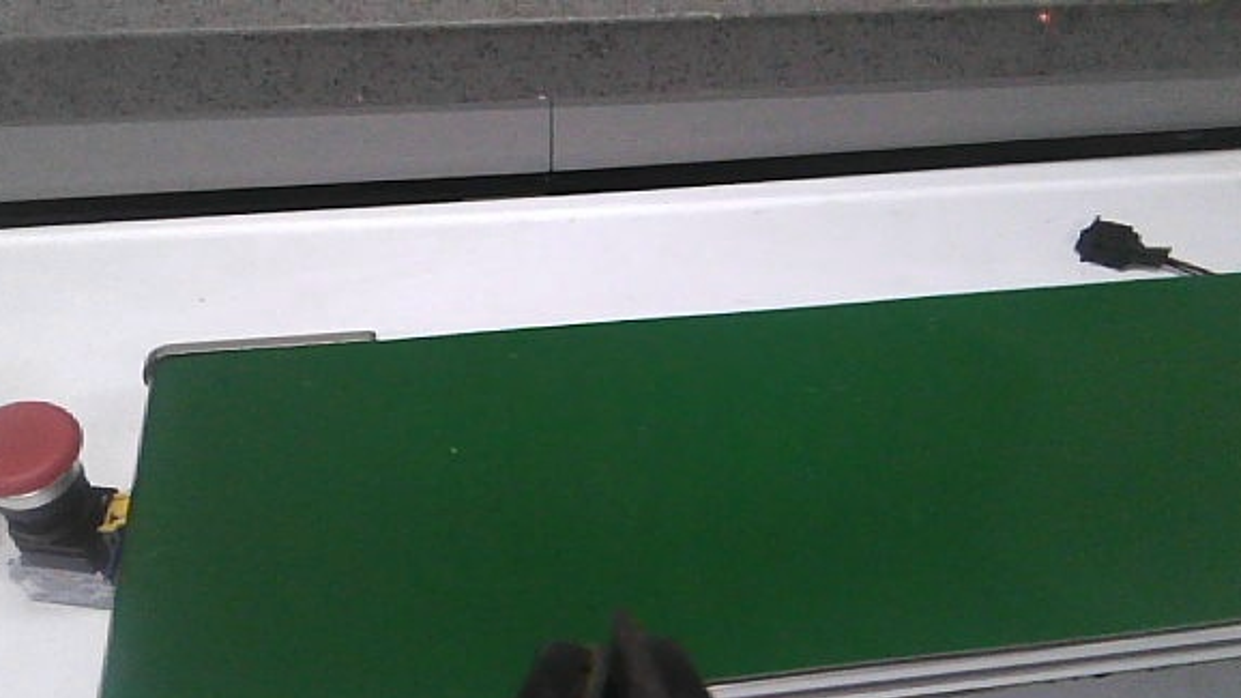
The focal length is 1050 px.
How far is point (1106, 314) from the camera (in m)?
0.401
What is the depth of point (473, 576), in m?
0.319
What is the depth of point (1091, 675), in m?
0.326
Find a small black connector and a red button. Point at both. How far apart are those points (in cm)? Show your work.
Small black connector: pixel (1111, 245), depth ~ 51.9 cm
Red button: pixel (18, 449), depth ~ 33.4 cm
Offset in the image plane ~ 44.4 cm
Depth offset = 51.9 - 33.4 = 18.5 cm
Total distance = sqrt(offset in the image plane**2 + depth offset**2) = sqrt(44.4**2 + 18.5**2) = 48.1 cm
